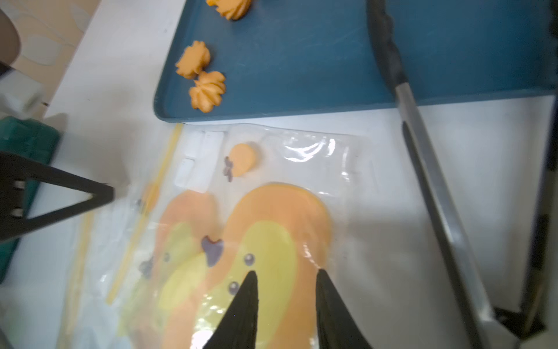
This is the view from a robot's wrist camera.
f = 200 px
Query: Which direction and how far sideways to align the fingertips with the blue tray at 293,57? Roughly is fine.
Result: 8 mm to the right
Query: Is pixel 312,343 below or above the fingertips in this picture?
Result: below
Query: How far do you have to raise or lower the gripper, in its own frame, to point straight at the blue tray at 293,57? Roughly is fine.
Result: 95 mm up
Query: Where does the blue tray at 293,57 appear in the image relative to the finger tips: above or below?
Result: above
